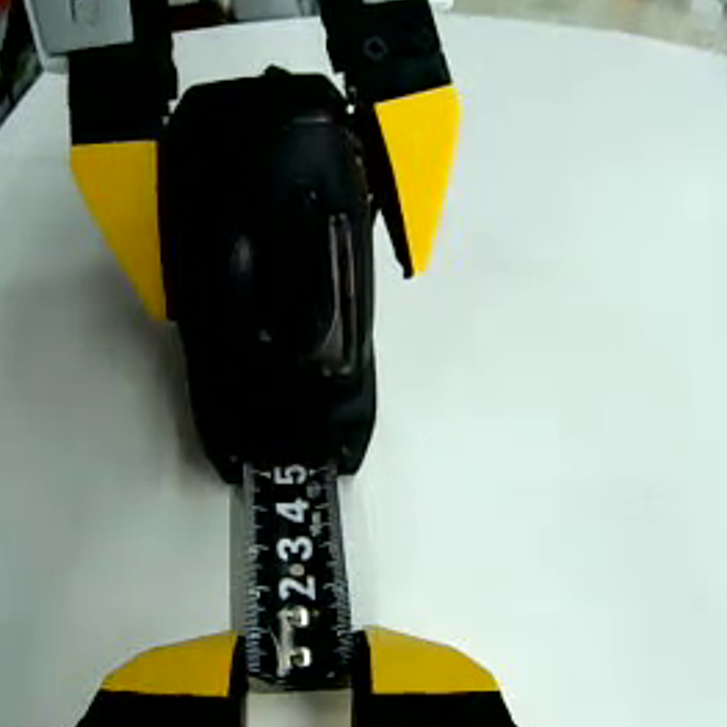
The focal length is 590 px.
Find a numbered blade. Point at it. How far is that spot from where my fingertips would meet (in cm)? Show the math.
Where the fingertips would meet: at (318, 611), depth ~ 12.5 cm
Numbered blade: at (297, 579), depth ~ 12.5 cm
Ahead = object depth - fingertip depth = 12.5 - 12.5 = 0.0 cm
Right of the fingertips ~ -0.5 cm
Down from the fingertips ~ -0.9 cm
Total distance = sqrt(ahead**2 + right**2 + down**2) = sqrt(0.0**2 + (-0.5)**2 + (-0.9)**2) = 1.0 cm
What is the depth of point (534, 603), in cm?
12.9
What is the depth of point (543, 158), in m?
0.26
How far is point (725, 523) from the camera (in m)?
0.14
